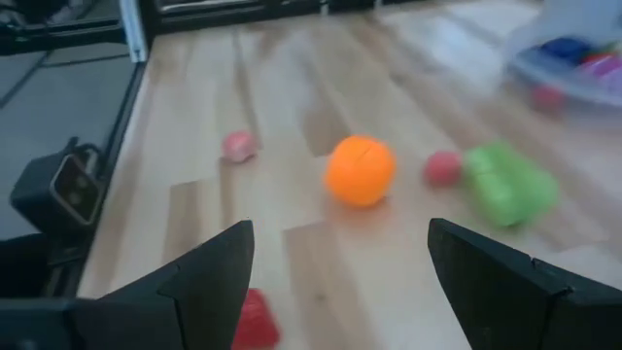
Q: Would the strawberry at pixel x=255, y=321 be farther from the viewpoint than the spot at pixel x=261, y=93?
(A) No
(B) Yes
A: A
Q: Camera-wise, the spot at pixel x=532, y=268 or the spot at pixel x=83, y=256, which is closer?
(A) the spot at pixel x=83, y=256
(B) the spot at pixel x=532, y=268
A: B
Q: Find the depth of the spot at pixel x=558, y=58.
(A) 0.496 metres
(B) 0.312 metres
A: B
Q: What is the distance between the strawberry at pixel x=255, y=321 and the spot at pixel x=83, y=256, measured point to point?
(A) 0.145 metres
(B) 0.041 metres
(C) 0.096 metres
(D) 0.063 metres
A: A
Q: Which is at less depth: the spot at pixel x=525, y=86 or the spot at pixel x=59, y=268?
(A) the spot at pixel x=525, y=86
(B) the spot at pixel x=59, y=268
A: B
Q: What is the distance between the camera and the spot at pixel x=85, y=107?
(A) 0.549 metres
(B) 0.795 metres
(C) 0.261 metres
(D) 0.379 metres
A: D
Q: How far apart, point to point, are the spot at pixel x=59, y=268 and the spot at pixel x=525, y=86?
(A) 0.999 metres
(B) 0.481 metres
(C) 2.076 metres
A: B
